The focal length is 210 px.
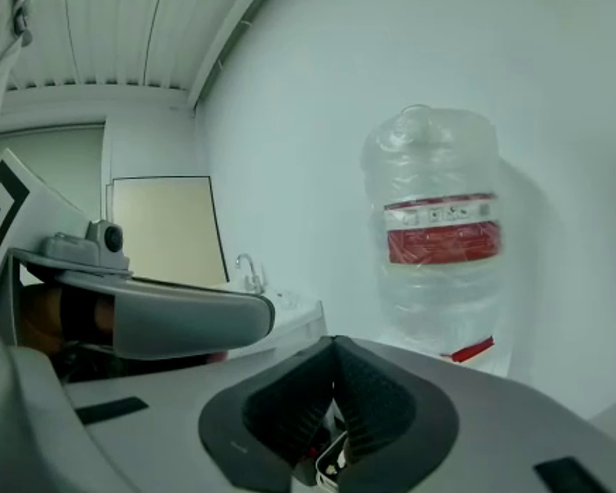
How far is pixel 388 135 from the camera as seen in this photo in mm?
317

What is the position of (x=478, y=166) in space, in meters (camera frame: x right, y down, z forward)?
(0.260, -0.121, 0.253)

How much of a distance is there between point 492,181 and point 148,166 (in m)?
2.574

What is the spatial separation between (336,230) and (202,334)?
728 millimetres

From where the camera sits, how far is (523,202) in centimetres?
32.1

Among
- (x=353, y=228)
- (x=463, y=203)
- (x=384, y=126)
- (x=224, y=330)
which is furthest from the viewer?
(x=353, y=228)

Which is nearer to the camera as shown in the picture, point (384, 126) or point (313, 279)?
point (384, 126)

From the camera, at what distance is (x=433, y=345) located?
314mm

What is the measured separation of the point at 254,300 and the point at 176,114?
2843mm

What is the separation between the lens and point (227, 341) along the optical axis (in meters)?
0.095

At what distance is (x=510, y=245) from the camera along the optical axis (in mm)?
357

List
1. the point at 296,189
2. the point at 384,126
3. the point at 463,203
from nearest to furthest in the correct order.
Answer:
1. the point at 463,203
2. the point at 384,126
3. the point at 296,189

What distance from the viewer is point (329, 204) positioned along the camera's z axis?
79.9 cm

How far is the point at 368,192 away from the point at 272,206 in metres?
0.791

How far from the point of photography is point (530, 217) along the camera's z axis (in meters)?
0.315

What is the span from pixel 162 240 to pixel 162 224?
13.4 cm

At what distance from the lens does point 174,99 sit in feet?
6.381

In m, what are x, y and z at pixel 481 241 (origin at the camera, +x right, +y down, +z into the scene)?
(0.257, -0.004, 0.258)

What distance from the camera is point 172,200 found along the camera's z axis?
5.714 feet

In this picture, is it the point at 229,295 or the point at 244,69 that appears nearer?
the point at 229,295

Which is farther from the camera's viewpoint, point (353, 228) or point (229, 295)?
point (353, 228)

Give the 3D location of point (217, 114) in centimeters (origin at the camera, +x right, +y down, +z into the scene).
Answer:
(-84.4, -117.2, 167.4)

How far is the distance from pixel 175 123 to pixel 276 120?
71.76 inches
